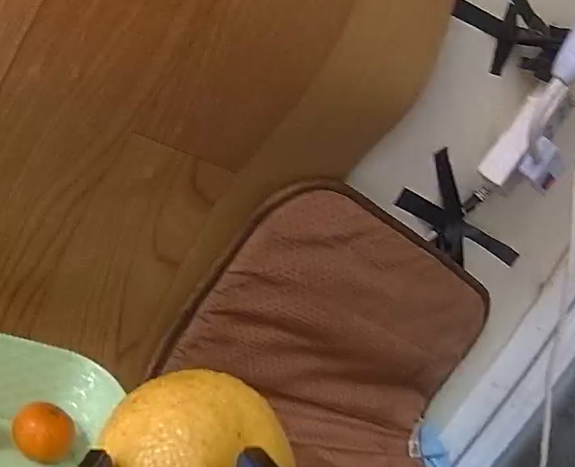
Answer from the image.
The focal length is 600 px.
depth of the point at (320, 415)
Roughly is fine.
=> About 57 centimetres
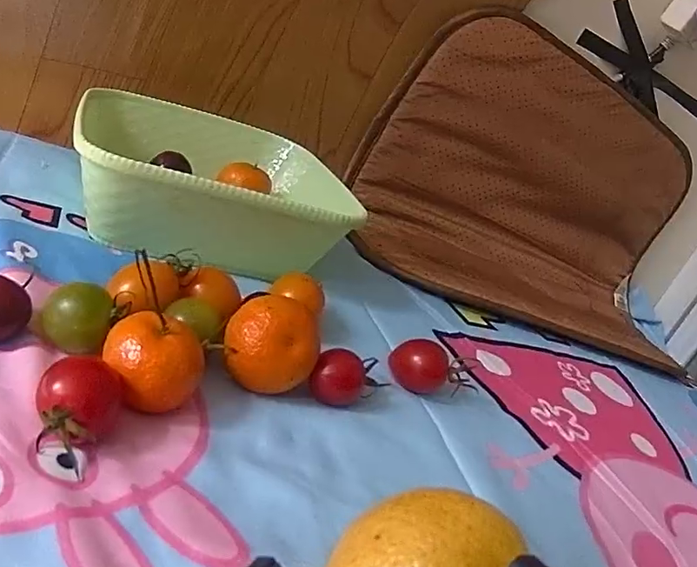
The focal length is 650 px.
depth of the point at (9, 390)
Roughly is fine.
=> About 21 centimetres
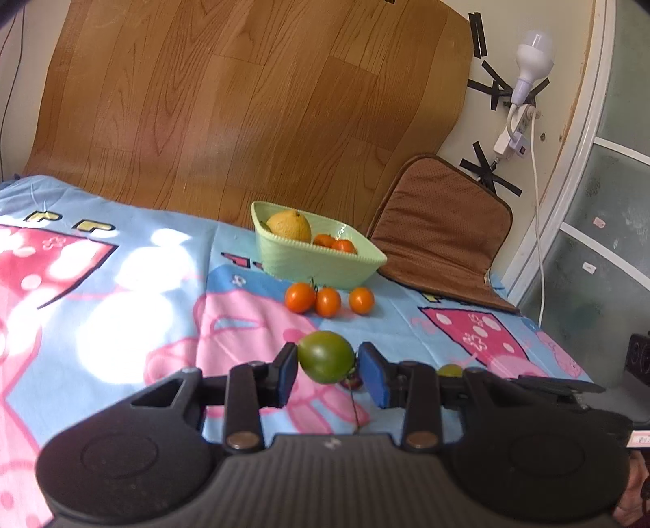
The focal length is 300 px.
depth of the point at (389, 295)
Roughly is fine.
=> About 43 centimetres
